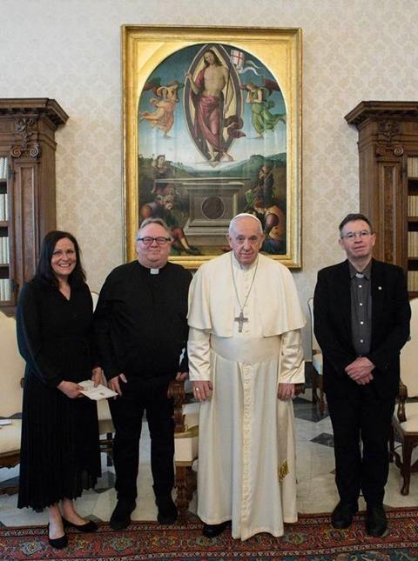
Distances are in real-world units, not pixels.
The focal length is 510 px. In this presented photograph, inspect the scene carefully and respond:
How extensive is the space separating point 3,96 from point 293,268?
4.09 metres

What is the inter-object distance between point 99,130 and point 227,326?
417cm

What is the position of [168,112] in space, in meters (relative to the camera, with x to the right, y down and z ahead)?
(-0.50, -2.06, 6.25)

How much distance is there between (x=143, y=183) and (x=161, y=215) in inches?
17.7

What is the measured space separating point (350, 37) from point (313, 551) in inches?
229

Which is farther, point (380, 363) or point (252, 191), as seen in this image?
point (252, 191)

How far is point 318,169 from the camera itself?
6.37 metres

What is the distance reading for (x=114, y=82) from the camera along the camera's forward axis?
6.21 metres

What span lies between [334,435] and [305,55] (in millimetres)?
4930

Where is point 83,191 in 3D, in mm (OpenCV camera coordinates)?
(-1541, -1088, 6254)

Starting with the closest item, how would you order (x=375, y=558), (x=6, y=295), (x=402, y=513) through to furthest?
(x=375, y=558), (x=402, y=513), (x=6, y=295)

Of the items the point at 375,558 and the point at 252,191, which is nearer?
the point at 375,558

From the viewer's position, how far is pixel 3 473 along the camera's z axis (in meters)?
4.00

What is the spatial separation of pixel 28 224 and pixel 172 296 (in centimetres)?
316

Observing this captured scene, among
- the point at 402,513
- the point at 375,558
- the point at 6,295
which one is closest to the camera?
the point at 375,558

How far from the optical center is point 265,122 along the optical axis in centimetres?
630

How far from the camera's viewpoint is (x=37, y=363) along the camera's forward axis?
2.79 metres

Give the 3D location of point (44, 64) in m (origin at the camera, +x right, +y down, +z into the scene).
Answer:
(-1.98, -2.60, 6.15)

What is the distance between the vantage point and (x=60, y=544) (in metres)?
2.88

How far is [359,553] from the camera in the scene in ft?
9.12

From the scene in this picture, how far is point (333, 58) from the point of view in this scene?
632 centimetres

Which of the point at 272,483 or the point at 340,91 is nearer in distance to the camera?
the point at 272,483

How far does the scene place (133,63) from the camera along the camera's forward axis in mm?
6152
